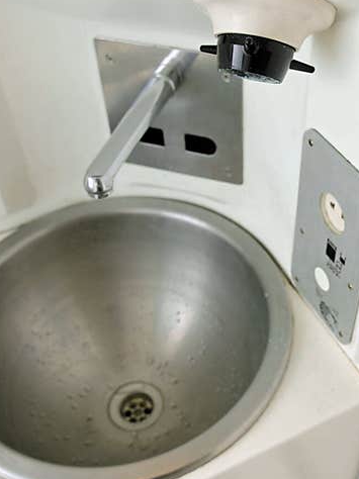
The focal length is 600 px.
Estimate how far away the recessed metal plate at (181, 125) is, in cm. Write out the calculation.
Edge pixels: (105, 109), (242, 109)
Physical size ≈ 18.1 cm
Apparent size = 242 − 105 = 137 px
Distance from the camera = focal length × physical size / apparent size = 600 × 18.1 / 137 = 79.3 cm
